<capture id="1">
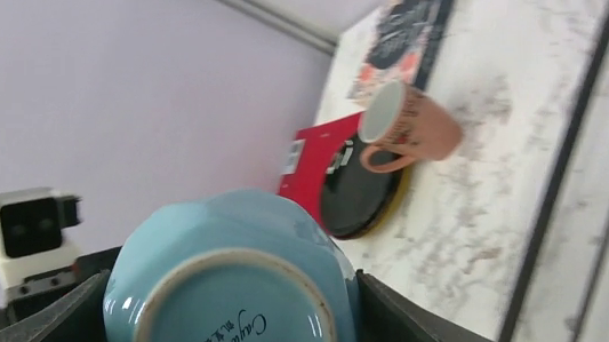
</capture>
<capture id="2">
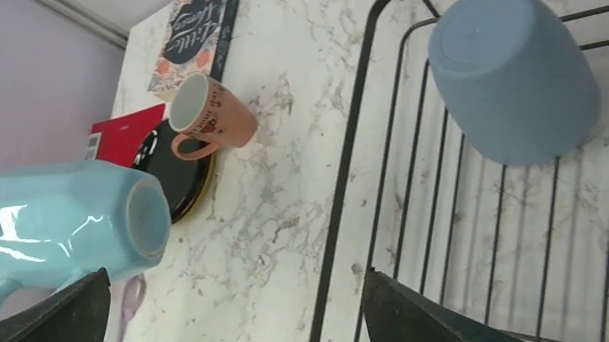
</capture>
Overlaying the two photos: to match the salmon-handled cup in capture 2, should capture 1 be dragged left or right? left
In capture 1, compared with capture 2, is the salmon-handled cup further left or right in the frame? right
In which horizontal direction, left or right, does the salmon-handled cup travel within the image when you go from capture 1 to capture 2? left
